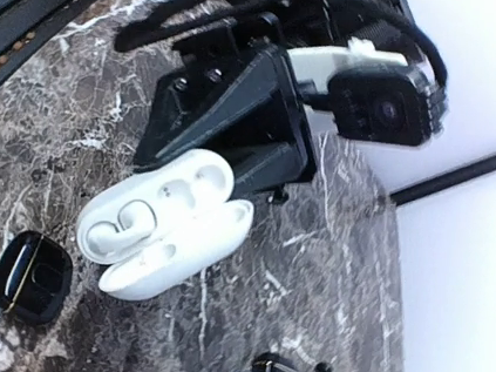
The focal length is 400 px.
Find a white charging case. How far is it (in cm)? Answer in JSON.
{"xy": [205, 239], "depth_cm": 14.5}
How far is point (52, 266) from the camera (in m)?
0.212
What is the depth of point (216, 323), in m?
0.336
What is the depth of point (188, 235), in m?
0.146
